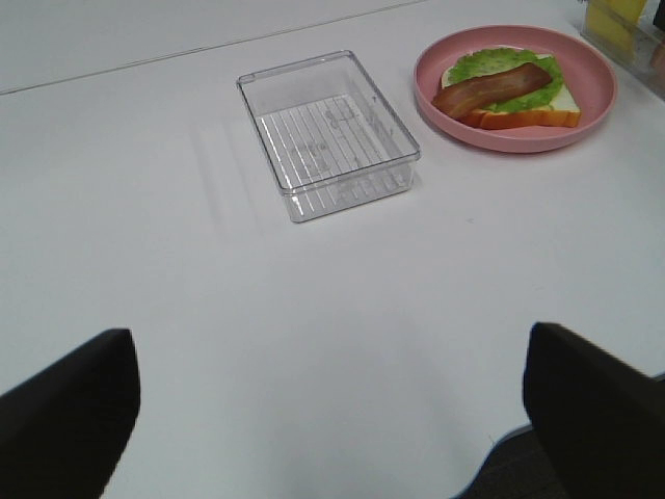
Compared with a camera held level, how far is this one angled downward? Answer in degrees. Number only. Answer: 52
